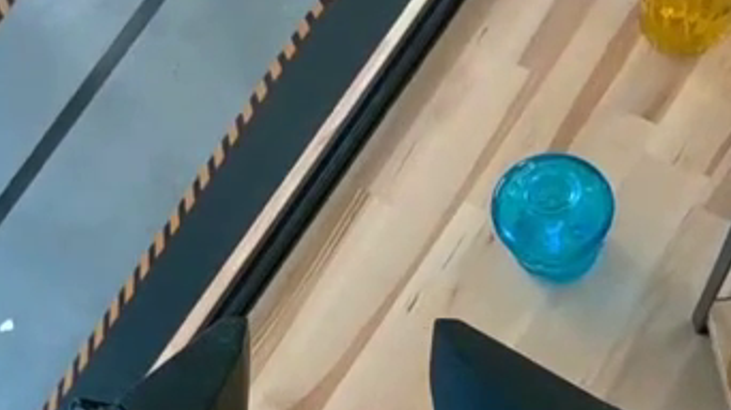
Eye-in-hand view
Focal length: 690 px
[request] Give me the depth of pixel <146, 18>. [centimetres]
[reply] 198 centimetres
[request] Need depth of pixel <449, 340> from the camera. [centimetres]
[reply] 10 centimetres
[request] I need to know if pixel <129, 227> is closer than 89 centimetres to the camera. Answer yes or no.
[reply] no
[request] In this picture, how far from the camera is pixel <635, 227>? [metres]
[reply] 0.49 metres
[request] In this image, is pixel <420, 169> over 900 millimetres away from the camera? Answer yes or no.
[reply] no
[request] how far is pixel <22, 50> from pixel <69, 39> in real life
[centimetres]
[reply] 18 centimetres
